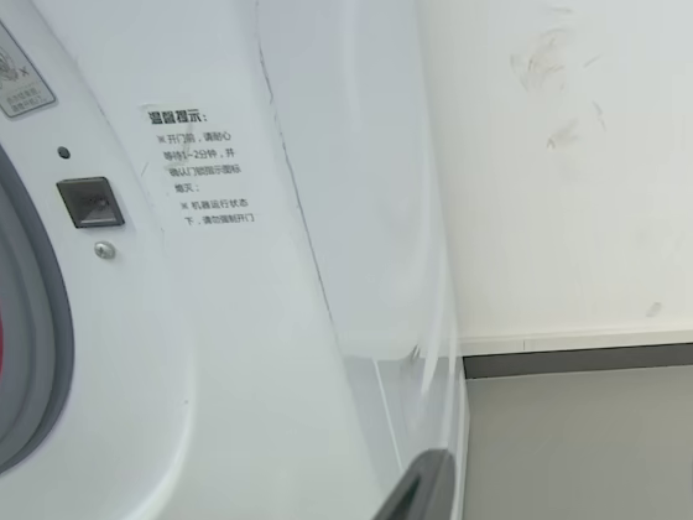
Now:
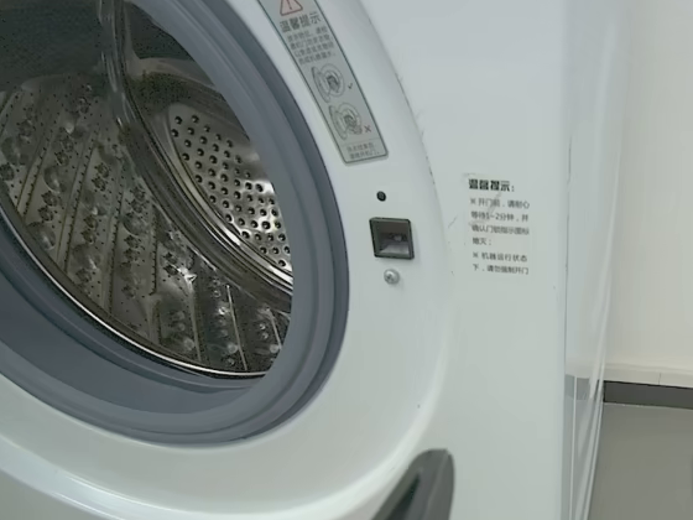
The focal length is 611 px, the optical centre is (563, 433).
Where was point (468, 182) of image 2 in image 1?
[149, 116]
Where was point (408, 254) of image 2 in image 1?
[117, 219]
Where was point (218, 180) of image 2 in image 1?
out of view
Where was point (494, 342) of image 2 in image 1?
[240, 310]
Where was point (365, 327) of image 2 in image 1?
[94, 318]
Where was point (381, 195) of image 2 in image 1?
[63, 151]
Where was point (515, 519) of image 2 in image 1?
[330, 512]
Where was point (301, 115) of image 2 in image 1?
out of view
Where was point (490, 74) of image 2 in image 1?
out of view
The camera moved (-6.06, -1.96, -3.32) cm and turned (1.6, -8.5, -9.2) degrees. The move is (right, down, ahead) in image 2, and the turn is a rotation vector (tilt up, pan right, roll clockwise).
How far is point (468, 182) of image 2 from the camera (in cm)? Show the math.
Match in image 1: (149, 116)
Lens distortion: too large to triangulate
Depth by eye ~ 29.6 cm
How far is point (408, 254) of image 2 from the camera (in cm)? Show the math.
Match in image 1: (117, 219)
Lens distortion: too large to triangulate
Depth by eye ~ 34.0 cm
